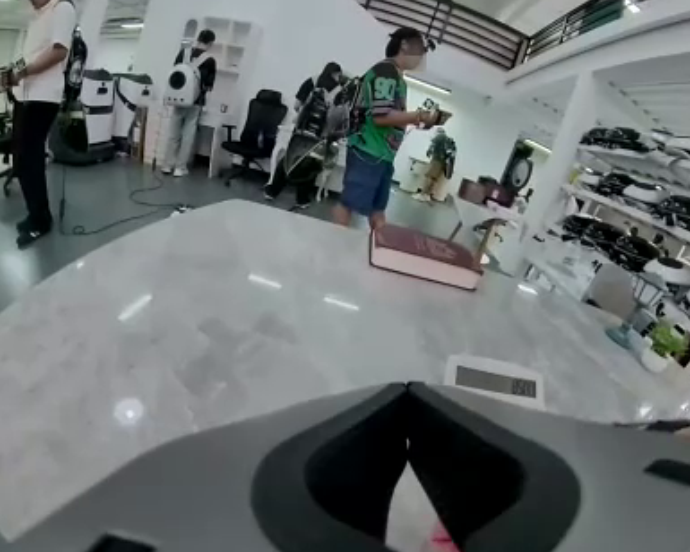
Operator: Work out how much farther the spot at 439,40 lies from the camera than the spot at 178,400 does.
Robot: ~3.15m.
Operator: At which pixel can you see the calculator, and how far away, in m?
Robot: 500,382, 0.24m
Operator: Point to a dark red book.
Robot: 429,257
